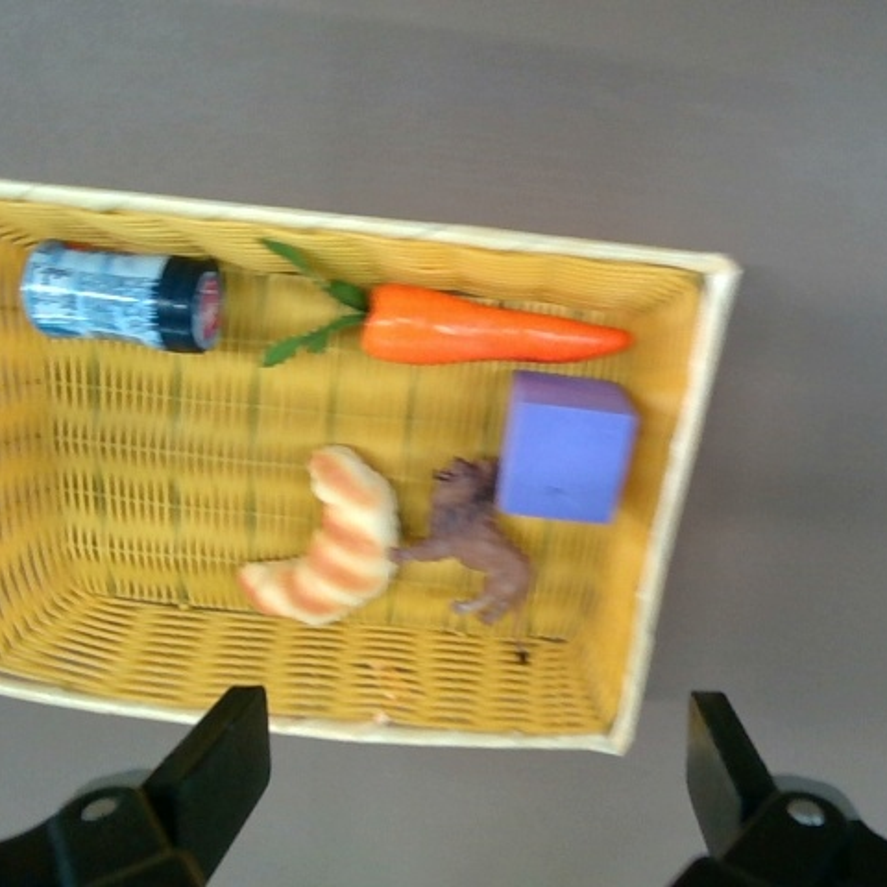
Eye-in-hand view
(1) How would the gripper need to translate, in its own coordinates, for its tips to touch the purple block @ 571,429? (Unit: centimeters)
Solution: Right by 3.2 centimeters, up by 4.5 centimeters, forward by 20.4 centimeters
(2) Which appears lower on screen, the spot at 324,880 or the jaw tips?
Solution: The spot at 324,880
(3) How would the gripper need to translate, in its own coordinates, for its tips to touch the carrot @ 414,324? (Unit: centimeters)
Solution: Left by 4.7 centimeters, up by 9.8 centimeters, forward by 21.3 centimeters
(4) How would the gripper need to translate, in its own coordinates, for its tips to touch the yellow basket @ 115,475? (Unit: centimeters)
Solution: Left by 23.6 centimeters, up by 1.2 centimeters, forward by 26.5 centimeters
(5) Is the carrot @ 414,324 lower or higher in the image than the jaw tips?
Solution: Higher
